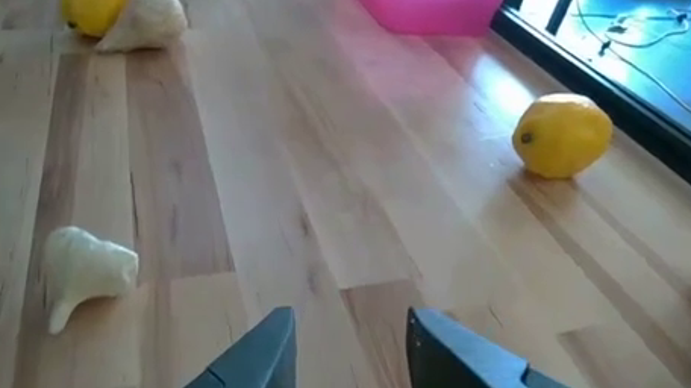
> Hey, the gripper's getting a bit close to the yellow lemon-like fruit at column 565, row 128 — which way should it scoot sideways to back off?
Left
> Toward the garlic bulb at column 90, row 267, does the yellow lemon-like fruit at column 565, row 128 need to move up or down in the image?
Down
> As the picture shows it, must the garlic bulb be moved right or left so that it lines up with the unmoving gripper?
Right
